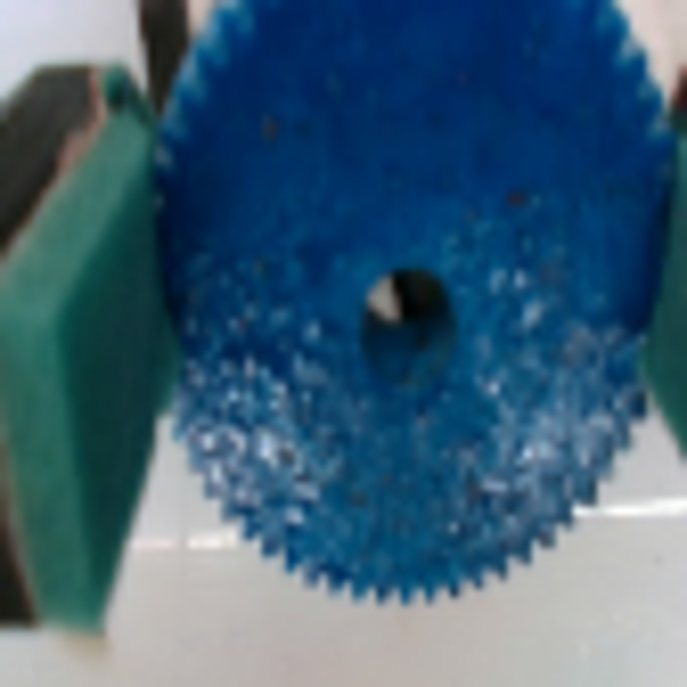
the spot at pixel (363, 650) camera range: 42 cm
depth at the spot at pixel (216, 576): 41 cm
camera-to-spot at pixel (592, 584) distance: 42 cm
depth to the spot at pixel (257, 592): 41 cm
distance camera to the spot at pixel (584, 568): 41 cm
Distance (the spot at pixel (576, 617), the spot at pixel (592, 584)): 3 cm
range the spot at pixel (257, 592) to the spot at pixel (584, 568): 24 cm
